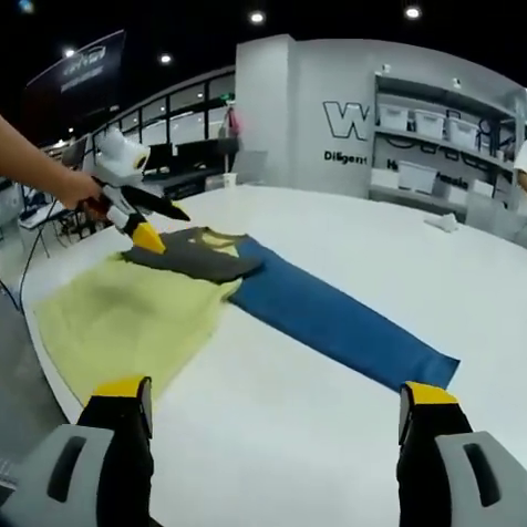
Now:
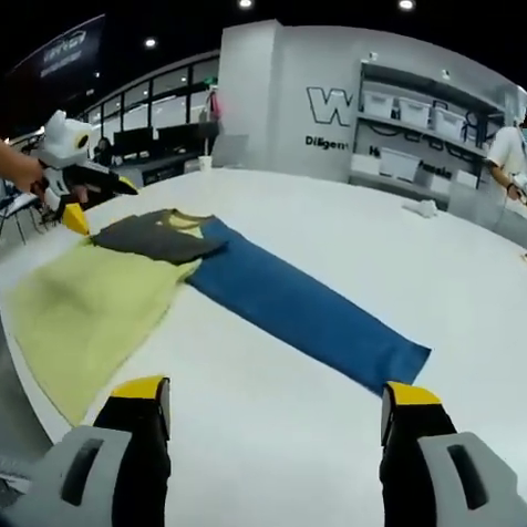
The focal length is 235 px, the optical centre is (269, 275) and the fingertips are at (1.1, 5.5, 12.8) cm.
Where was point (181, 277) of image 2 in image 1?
[223, 296]
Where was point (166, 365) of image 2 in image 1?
[208, 380]
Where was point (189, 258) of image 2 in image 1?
[231, 277]
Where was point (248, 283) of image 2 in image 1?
[289, 302]
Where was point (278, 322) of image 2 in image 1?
[320, 338]
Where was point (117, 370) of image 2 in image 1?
[167, 384]
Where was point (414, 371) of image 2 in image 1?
[445, 381]
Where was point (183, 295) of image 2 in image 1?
[228, 313]
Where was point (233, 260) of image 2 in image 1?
[272, 279]
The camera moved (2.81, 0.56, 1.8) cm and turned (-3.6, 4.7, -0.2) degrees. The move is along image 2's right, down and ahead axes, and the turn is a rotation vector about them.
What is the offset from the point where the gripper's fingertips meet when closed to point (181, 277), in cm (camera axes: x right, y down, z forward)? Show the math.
Match in image 1: (223, 296)
Lens distortion: too large to triangulate
Depth by eye ≈ 30.0 cm
Right of the camera ≈ -11.9 cm
Down from the camera ≈ 0.2 cm
From the fingertips = (right, down, depth) - fingertips = (-11.9, 0.2, 30.0) - (1.1, 5.5, 12.8) = (-13.0, -5.3, 17.2) cm
Would the fingertips close on that exact spot? no
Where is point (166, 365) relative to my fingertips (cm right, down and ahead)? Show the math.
Match in image 1: (208, 380)
Lens distortion: too large to triangulate
Depth by eye ≈ 19.7 cm
Right of the camera ≈ -9.8 cm
Down from the camera ≈ 8.6 cm
From the fingertips = (right, down, depth) - fingertips = (-9.8, 8.6, 19.7) - (1.1, 5.5, 12.8) = (-10.9, 3.1, 6.9) cm
Would the fingertips close on that exact spot? no
